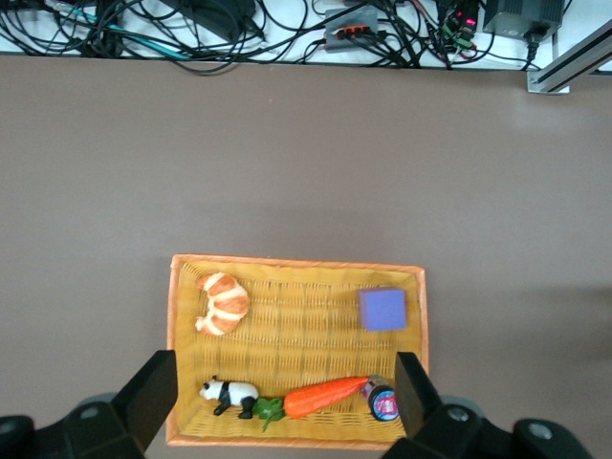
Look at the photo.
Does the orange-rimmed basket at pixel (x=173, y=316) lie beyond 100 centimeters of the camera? No
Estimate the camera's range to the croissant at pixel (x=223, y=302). 57.5 centimeters.
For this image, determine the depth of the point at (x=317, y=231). It's 64.5 centimeters away.
